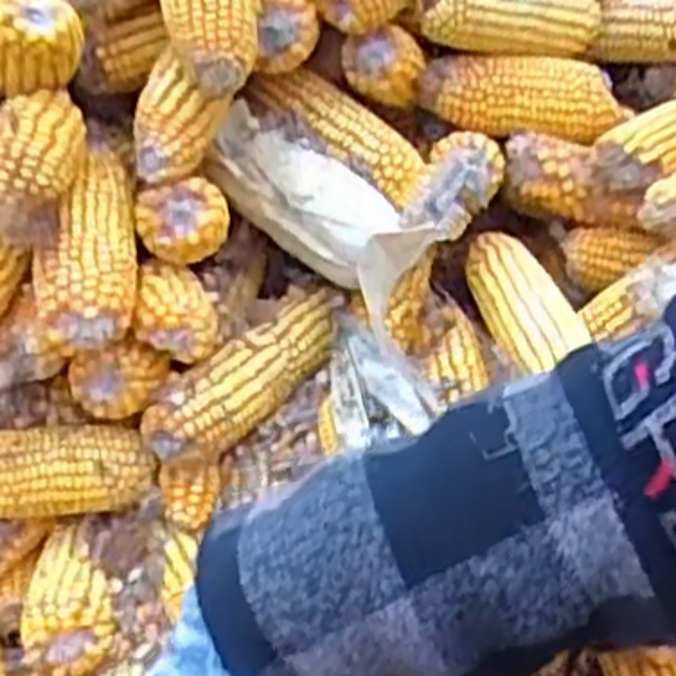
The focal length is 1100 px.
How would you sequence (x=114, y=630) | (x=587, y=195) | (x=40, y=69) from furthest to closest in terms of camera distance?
(x=587, y=195)
(x=114, y=630)
(x=40, y=69)

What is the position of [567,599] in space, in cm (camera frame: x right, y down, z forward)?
(7.3, 8.4, 35.0)

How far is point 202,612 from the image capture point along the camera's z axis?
1.210 ft

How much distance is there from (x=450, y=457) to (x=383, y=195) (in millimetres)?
354

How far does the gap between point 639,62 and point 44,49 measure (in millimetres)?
426

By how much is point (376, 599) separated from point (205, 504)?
34.3cm

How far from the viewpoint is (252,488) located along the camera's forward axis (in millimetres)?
692

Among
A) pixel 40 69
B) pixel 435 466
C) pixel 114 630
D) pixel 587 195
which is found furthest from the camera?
pixel 587 195

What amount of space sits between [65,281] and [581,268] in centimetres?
36.0

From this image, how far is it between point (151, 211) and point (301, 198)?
0.307 feet

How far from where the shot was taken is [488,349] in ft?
2.31

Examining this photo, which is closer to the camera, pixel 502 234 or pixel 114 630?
pixel 114 630

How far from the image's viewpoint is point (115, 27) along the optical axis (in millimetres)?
676

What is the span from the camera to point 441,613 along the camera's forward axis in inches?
13.89

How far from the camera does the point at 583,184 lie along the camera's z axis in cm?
73.8

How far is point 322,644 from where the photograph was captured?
0.35 metres

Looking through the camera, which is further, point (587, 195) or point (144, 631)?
point (587, 195)

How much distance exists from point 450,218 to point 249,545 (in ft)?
1.23

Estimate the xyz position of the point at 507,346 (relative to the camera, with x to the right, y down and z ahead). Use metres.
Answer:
(0.107, 0.005, 0.688)

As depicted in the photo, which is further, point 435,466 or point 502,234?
point 502,234

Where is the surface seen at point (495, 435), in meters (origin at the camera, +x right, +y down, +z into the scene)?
(0.052, 0.033, 0.364)

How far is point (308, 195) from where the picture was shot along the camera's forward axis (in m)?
0.69

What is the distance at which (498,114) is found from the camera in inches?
29.19
